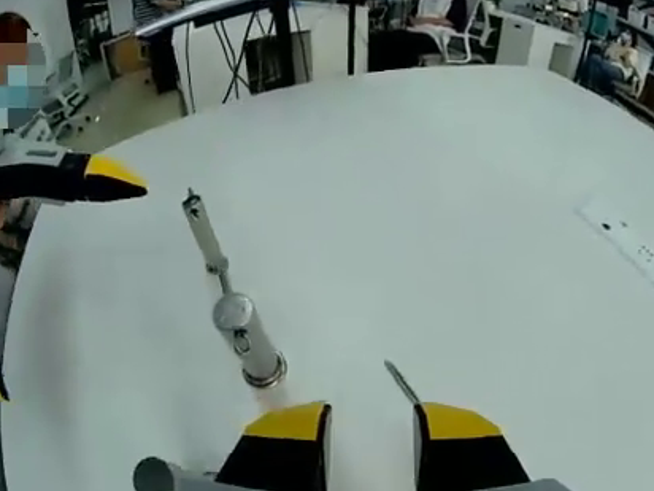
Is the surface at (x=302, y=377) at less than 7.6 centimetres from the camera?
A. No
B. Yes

A

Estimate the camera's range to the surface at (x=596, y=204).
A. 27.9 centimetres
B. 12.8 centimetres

A

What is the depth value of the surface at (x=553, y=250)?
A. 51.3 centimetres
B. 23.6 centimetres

B

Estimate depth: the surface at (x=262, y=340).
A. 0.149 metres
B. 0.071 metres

A

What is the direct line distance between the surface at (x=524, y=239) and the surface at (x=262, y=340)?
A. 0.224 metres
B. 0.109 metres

A

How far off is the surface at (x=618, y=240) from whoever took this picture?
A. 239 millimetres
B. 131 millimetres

A

